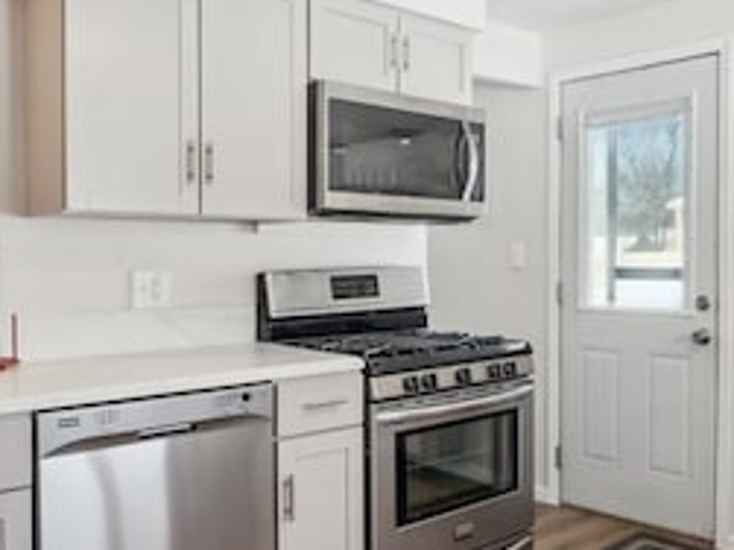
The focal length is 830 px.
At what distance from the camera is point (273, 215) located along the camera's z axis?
110 inches

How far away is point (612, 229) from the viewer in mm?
3759

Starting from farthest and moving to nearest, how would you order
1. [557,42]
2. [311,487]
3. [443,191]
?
[557,42] → [443,191] → [311,487]

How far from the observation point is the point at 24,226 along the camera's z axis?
2.63m

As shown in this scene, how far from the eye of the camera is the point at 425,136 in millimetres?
3078

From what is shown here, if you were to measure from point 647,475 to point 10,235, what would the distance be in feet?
8.97

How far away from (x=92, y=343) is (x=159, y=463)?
2.20ft

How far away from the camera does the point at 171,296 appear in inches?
113

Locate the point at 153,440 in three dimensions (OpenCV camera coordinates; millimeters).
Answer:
(-521, 413, 2171)

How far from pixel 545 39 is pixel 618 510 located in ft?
7.54

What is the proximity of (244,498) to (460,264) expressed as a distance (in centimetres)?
235

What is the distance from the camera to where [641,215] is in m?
3.63

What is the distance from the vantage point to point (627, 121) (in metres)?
3.67

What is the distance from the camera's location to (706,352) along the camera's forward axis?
339 centimetres

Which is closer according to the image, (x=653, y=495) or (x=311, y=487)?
(x=311, y=487)

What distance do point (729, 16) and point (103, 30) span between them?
243cm

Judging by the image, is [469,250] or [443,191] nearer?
[443,191]

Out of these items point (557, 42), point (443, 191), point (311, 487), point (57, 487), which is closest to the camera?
point (57, 487)

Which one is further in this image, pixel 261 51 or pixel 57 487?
pixel 261 51

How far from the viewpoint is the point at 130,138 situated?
8.15ft

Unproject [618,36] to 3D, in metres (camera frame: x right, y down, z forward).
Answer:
(1.17, -1.10, 3.68)

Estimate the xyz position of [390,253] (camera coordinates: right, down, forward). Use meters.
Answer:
(0.11, -0.09, 3.43)

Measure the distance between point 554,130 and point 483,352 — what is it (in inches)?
61.4
